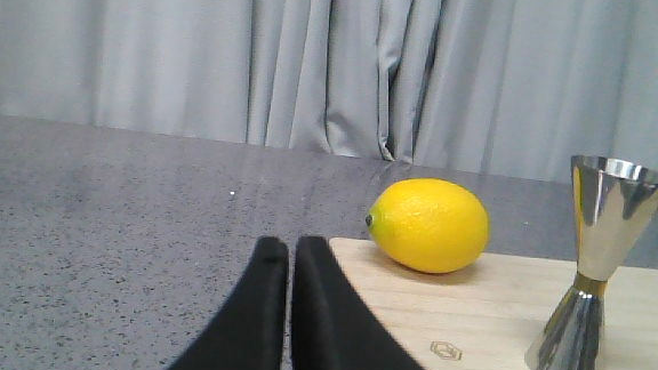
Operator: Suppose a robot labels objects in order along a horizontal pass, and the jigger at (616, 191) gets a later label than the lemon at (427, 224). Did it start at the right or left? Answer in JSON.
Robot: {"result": "left"}
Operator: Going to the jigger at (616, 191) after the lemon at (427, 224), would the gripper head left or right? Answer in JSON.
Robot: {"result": "right"}
